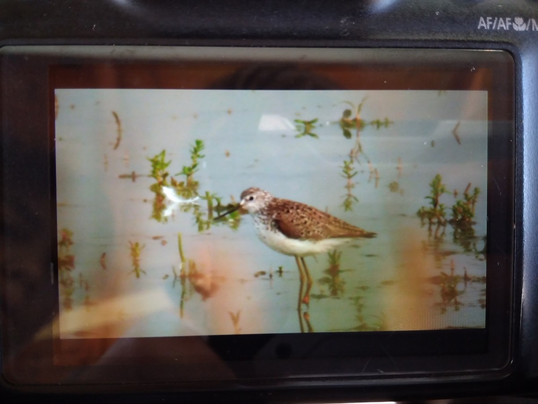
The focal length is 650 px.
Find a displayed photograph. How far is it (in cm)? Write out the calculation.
Location: (268, 211)
Edge pixels: (58, 214), (484, 208)
Size in the image = sqrt((484 - 58)**2 + (214 - 208)**2) = 426 px
Real size ~ 6.2 cm
Depth = focal length * real size / size in the image = 650 * 6.2 / 426 = 9.5 cm
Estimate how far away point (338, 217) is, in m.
0.10
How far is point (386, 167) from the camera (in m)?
0.10
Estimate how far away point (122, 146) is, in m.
0.09
